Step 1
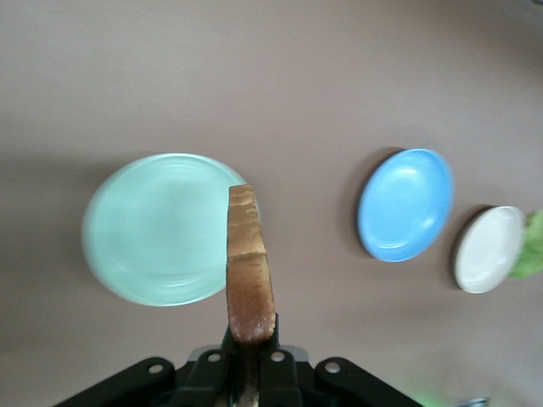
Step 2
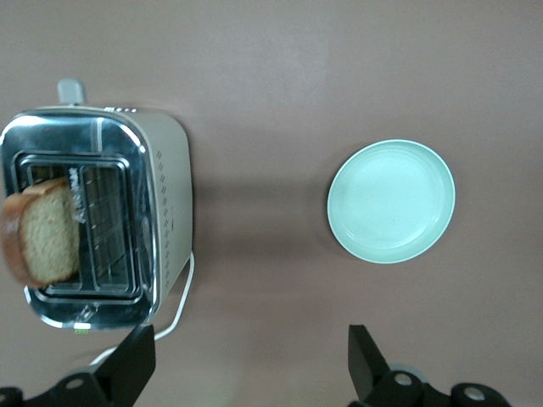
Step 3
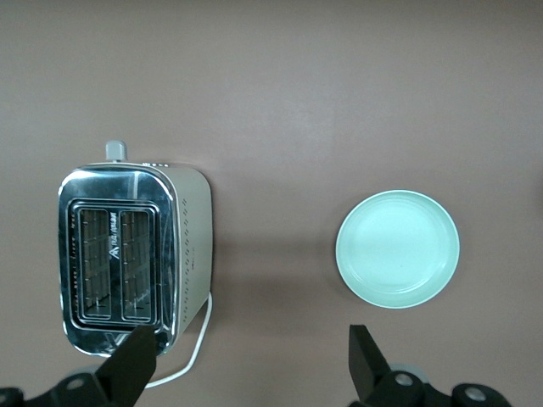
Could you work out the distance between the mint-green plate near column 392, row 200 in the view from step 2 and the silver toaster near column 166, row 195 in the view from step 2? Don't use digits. Thirty-four centimetres
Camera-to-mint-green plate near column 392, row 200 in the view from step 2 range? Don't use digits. Fifty-three centimetres
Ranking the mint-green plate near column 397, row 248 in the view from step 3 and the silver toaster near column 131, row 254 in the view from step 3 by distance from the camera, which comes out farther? The mint-green plate
